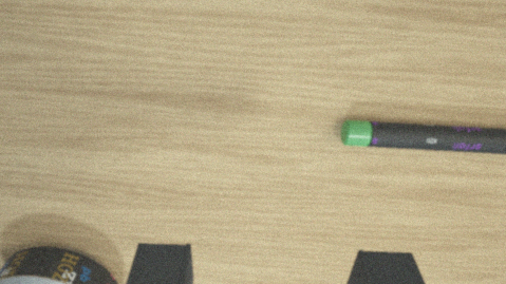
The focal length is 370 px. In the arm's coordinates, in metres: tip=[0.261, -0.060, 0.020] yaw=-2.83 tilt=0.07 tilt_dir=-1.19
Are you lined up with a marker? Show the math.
Marker: pixel (424, 136)
Spot straight below the gripper: (261, 103)
Error right in the image ≈ 0.082 m
Error up in the image ≈ -0.011 m
Image right, in the arm's axes = (cos(yaw), sin(yaw)) = (cos(-2.83), sin(-2.83)) = (-0.952, -0.307)
Image up, in the arm's axes = (-sin(yaw), cos(yaw)) = (0.307, -0.952)
Move = error right × image right + error up × image up = 0.082 × (-0.952, -0.307) + (-0.011) × (0.307, -0.952) = (-0.081, -0.015) m
Target = tip + move = (0.261, -0.060) + (-0.081, -0.015) = (0.180, -0.075) m
Length of the move = √((-0.081)² + (-0.015)²) = 0.082 m
Lined up (within 0.02 m)? 0.082 ≥ 0.02, so no
